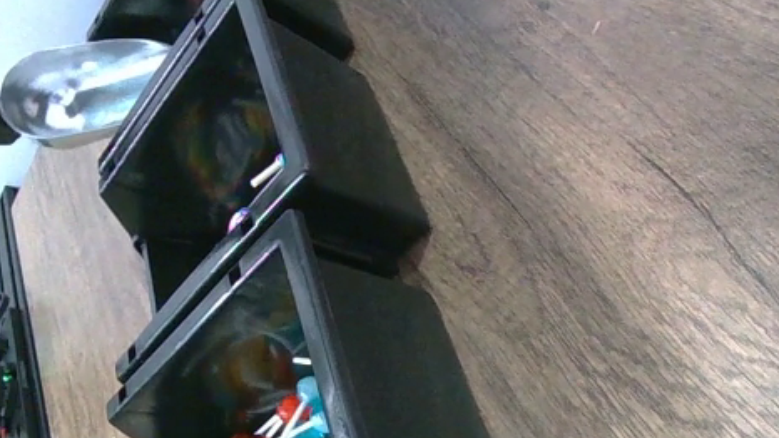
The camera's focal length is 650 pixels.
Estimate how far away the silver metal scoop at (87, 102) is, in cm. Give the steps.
True size ~ 6.0 cm
Opposite edges: (77, 46), (94, 141)
Size in the image = sqrt((94 - 77)**2 + (141 - 46)**2) = 97 px
Depth = focal length * true size / size in the image = 650 * 6.0 / 97 = 40.2 cm
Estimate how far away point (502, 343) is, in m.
0.243
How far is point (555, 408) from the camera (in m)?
0.223
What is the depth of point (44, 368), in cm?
57.6
